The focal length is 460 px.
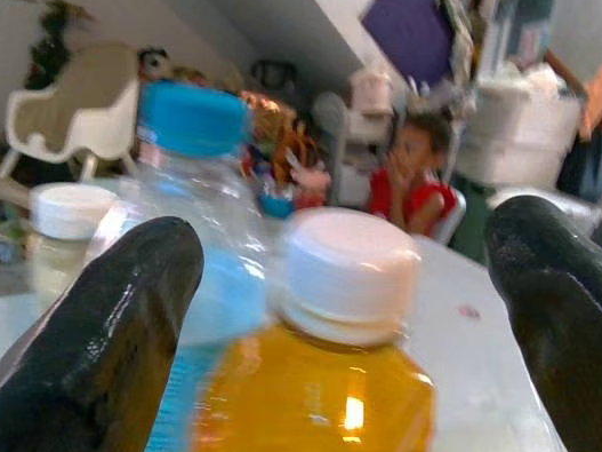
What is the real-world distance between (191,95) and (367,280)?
94 mm

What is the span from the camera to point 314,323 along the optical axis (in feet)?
0.328

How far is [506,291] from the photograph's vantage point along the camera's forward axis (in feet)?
0.295

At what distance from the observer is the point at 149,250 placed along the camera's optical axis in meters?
0.082

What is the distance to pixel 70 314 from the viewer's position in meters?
0.064

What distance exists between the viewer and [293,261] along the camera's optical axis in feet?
0.305

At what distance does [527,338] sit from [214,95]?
0.119 meters

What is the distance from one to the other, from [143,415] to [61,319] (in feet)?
0.070

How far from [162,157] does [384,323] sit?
0.306ft

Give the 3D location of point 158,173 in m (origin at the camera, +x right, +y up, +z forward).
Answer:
(-0.047, 0.017, 0.153)

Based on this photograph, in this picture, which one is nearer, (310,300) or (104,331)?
(104,331)

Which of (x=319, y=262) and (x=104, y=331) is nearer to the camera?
(x=104, y=331)

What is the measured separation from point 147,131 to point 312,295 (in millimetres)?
90

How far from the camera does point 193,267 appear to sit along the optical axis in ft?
0.329

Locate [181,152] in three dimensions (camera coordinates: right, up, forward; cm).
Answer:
(-3.9, 2.4, 15.3)

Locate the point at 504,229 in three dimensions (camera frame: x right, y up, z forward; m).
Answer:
(0.041, -0.001, 0.091)

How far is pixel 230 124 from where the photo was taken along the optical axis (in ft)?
0.513

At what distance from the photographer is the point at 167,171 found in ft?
0.502

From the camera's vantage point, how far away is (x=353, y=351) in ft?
0.331

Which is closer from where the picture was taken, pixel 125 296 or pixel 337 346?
pixel 125 296

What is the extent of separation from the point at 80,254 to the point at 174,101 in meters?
0.142
